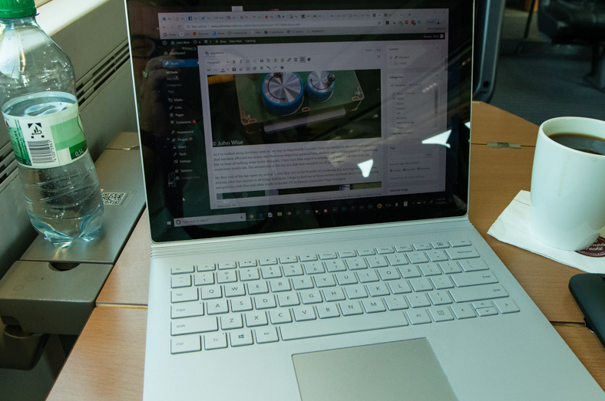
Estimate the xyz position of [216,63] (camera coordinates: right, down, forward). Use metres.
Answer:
(-0.09, -0.15, 0.54)

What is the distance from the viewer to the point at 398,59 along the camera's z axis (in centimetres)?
58

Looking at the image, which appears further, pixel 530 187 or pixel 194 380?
pixel 530 187

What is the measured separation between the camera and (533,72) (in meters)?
3.20

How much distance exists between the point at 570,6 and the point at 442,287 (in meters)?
2.98

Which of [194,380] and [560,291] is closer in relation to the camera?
[194,380]

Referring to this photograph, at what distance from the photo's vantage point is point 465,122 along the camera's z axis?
0.61 meters

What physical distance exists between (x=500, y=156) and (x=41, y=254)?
2.39 feet

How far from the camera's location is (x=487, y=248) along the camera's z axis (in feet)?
1.93

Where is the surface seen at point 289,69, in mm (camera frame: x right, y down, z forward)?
(-14, -149, 561)

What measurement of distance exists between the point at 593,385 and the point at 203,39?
0.51 m

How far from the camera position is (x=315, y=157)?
59cm

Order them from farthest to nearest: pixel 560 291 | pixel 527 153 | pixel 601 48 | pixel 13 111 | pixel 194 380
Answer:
pixel 601 48
pixel 527 153
pixel 13 111
pixel 560 291
pixel 194 380

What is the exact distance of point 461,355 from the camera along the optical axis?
455 millimetres

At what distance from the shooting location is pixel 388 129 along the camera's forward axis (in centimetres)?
60

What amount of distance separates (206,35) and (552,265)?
491mm

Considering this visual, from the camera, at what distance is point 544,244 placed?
623 mm

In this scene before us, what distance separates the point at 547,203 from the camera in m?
0.60

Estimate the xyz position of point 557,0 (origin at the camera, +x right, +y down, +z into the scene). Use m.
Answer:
(1.54, -1.20, 2.93)

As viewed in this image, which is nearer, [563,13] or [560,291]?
[560,291]

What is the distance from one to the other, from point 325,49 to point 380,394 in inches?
14.8

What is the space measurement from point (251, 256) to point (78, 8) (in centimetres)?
59

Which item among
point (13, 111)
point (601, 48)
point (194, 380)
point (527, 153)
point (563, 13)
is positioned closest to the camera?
point (194, 380)
